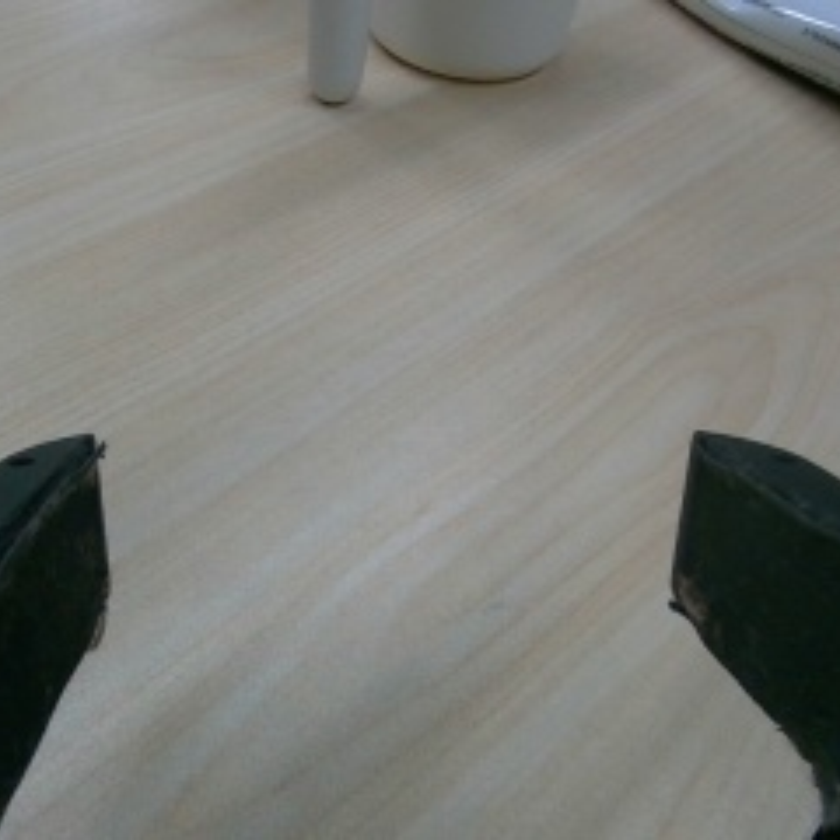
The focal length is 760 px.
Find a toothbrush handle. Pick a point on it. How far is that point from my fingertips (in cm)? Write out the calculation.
Where the fingertips would meet: at (397, 470), depth ≈ 11.4 cm
Toothbrush handle: at (341, 89), depth ≈ 23.4 cm
Forward = object depth - fingertip depth = 23.4 - 11.4 = 12.0 cm
Right of the fingertips ≈ -0.7 cm
Down from the fingertips ≈ -11.0 cm
Straight-line distance = √(forward² + right² + down²) = √(12.0² + (-0.7)² + (-11.0)²) = 16.3 cm
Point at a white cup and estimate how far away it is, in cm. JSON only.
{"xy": [470, 40], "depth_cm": 24.0}
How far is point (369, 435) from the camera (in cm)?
16.1
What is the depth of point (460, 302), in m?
0.188
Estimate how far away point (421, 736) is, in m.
0.125
